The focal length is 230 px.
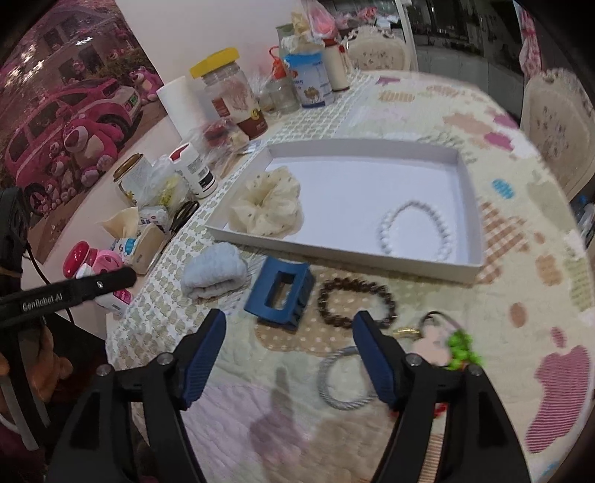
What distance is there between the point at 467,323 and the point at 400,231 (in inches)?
4.88

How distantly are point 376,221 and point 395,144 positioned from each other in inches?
5.77

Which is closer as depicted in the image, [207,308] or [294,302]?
[294,302]

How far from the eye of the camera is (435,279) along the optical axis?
0.188 metres

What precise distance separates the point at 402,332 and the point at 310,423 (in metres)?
0.111

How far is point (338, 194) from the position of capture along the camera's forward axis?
294 millimetres

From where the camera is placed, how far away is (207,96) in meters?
0.443

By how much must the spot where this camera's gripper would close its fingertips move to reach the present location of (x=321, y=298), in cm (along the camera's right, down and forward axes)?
(3.2, 0.6, 8.9)

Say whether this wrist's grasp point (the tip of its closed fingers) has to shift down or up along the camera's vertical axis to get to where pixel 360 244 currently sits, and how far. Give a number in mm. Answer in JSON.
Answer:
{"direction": "up", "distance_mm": 47}

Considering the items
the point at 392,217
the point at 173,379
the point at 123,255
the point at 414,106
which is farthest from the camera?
the point at 414,106

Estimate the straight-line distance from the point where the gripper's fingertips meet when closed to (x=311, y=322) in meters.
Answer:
0.088

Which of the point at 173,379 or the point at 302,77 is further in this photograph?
the point at 302,77

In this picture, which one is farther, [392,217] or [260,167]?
[260,167]

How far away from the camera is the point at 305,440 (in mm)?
144

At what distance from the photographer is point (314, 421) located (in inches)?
6.03

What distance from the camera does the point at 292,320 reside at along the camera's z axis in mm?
196

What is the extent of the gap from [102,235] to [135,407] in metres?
0.354

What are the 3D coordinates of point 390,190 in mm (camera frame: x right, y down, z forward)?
(136, -84, 269)

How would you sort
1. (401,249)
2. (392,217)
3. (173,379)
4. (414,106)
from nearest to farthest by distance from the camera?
1. (173,379)
2. (401,249)
3. (392,217)
4. (414,106)

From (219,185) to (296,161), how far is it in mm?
162

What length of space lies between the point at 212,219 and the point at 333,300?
204mm

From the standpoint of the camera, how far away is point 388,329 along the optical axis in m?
0.180

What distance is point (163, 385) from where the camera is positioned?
0.198 feet

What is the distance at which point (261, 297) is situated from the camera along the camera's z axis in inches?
8.26

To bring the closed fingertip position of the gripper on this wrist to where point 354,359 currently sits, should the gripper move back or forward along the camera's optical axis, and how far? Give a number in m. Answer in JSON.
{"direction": "forward", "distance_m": 0.046}

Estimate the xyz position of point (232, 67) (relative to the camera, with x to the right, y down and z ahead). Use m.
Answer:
(-0.129, -0.442, 0.393)

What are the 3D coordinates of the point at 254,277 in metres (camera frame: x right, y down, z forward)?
(-0.037, 0.027, 0.263)
